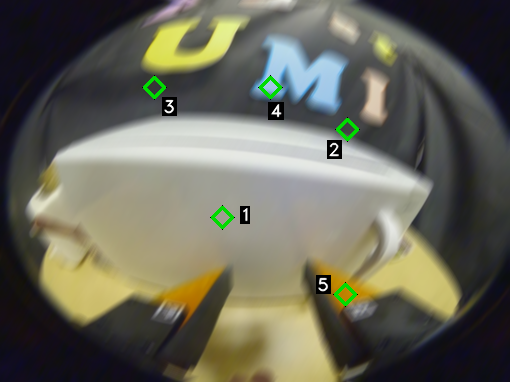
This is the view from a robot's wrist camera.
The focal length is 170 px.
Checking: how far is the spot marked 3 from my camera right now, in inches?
14.8 in from the camera.
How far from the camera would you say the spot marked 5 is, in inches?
2.9 in, roughly.
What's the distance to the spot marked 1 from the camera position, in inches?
It's 4.2 in away.
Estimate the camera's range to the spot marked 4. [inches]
It's 19.4 in away.
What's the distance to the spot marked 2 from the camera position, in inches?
About 24.1 in.
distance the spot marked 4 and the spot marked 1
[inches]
I'd say 23.0 in.
